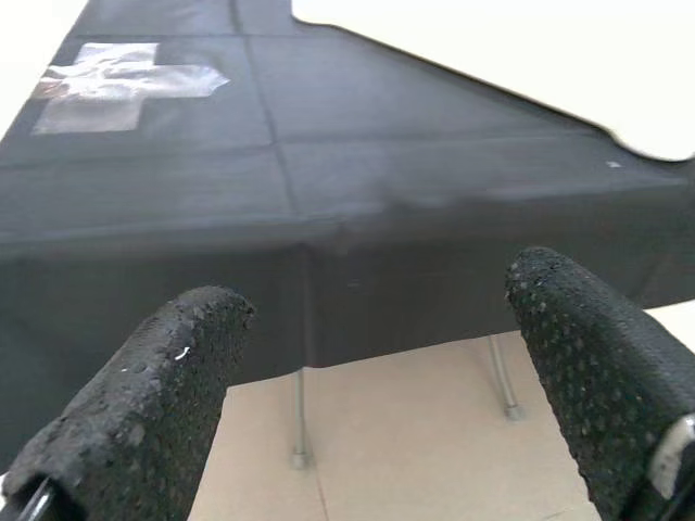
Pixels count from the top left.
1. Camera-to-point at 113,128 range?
The camera is separated from the point at 113,128 by 263 millimetres.
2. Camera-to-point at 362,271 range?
The camera is separated from the point at 362,271 by 242 millimetres.
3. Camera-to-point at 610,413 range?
The camera is separated from the point at 610,413 by 65 millimetres.
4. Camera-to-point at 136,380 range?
The camera is separated from the point at 136,380 by 62 millimetres.
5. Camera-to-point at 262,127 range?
The camera is separated from the point at 262,127 by 281 millimetres.
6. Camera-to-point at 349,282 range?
The camera is separated from the point at 349,282 by 244 millimetres.
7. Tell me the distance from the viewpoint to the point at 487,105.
The point at 487,105 appears at a camera distance of 335 millimetres.
